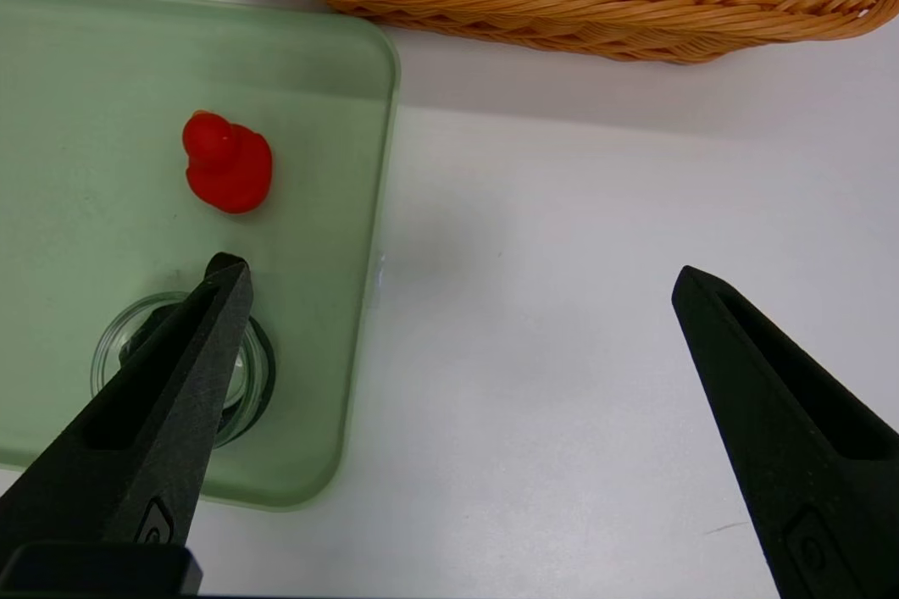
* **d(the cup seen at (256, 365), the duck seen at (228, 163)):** 4.1 inches
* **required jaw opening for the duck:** 1.8 inches
